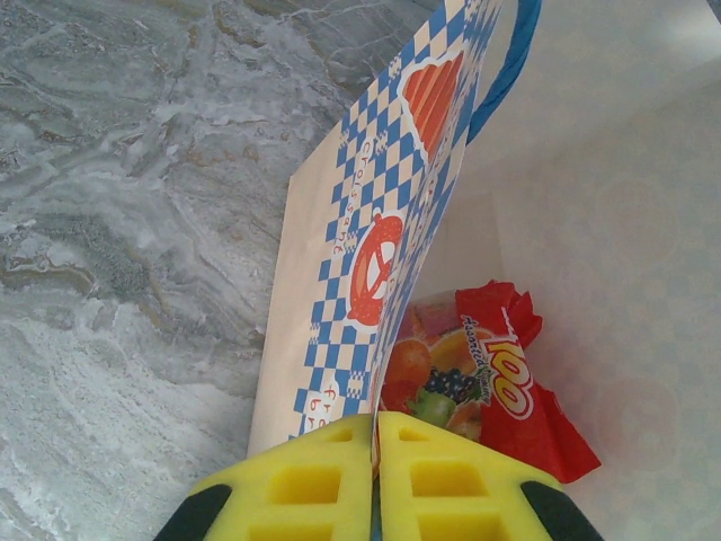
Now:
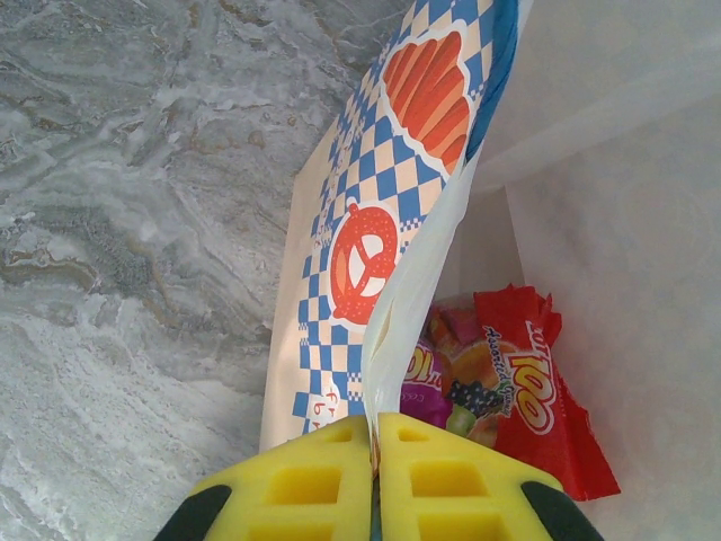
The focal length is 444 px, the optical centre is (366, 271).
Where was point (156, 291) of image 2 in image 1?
[152, 296]
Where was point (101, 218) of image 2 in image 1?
[101, 225]
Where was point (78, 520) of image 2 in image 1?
[70, 521]
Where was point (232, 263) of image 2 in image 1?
[227, 270]
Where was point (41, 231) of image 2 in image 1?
[41, 238]
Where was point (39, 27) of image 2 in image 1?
[46, 46]
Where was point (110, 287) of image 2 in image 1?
[108, 293]
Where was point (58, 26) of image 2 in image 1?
[63, 45]
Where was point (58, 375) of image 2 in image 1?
[54, 378]
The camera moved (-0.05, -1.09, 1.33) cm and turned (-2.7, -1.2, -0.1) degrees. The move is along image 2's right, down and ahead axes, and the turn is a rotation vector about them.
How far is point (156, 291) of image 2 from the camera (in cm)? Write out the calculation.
Same point in image 1: (152, 296)
Lens distortion: small
With the camera's turn undone = (152, 296) rotated by (2.7, 1.2, 0.1) degrees = (164, 275)
Disparity in y = 275 − 291 = -16 px
Pixels from centre = 275 − 271 = 4 px
Depth = (focal length × move down − pixels from centre × move ahead) / disparity = (444 × (-1.09) − 4 × 1.33) / (-16) = (-483.96 − 5.32) / (-16) = -489.28 / (-16) = 30.6 cm
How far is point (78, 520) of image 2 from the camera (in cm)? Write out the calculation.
Same point in image 1: (70, 521)
Lens distortion: small
With the camera's turn undone = (70, 521) rotated by (2.7, 1.2, 0.1) degrees = (90, 491)
Disparity in y = 491 − 520 = -29 px
Pixels from centre = 491 − 271 = 220 px
Depth = (focal length × move down − pixels from centre × move ahead) / disparity = (444 × (-1.09) − 220 × 1.33) / (-29) = (-483.96 − 292.6) / (-29) = -776.56 / (-29) = 26.8 cm
